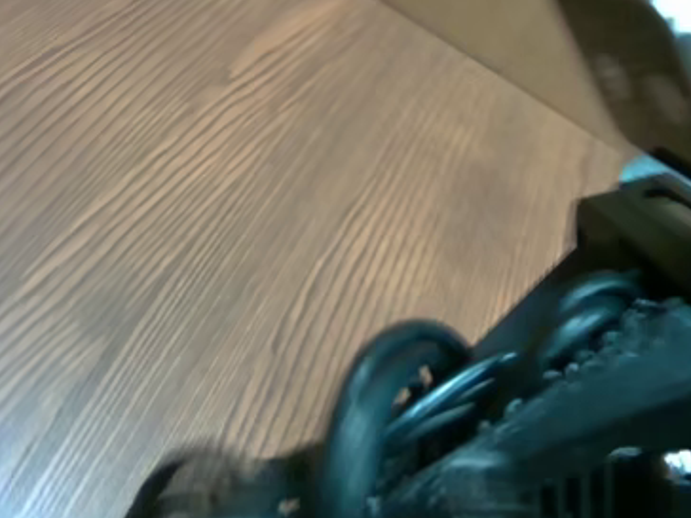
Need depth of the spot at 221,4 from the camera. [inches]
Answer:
25.4 inches
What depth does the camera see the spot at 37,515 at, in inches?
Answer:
13.7 inches
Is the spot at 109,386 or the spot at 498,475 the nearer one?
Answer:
The spot at 498,475
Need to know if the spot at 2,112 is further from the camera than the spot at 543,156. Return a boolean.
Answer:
False
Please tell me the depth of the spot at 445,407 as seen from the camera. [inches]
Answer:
4.9 inches
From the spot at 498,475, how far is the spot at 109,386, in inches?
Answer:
13.5 inches
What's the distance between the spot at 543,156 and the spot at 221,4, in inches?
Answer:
15.2 inches
